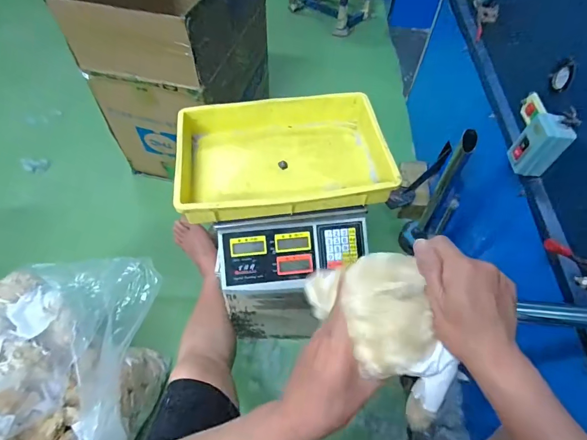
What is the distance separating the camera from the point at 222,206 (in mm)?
558

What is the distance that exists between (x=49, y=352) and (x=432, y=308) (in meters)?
0.769

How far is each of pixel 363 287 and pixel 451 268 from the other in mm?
84

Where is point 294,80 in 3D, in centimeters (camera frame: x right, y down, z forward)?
(0.7, -86.6, 222.5)

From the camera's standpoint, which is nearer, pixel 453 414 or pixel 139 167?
pixel 453 414

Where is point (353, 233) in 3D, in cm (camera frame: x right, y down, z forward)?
(10.6, 2.3, 63.1)

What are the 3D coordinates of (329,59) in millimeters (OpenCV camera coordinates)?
(220, -991, 2203)

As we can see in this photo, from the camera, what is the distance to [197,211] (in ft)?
1.844

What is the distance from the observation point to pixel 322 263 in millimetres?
627

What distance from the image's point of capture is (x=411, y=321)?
0.325m

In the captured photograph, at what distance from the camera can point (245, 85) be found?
1192 mm

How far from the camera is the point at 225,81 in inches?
40.34

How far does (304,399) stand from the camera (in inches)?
13.41

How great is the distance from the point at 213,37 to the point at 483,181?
2.655 feet

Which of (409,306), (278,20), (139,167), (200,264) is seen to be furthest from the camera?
(278,20)

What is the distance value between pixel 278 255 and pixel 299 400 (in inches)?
12.07

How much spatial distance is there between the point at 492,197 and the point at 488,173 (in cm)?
7.1

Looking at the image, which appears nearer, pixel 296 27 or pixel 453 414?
pixel 453 414

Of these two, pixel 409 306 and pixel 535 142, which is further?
pixel 535 142

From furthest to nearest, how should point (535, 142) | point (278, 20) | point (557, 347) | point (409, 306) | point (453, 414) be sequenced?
point (278, 20), point (453, 414), point (535, 142), point (557, 347), point (409, 306)

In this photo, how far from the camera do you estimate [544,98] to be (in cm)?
68.2

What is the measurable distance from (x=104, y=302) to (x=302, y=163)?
473 millimetres

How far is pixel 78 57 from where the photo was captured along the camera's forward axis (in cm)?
92.8
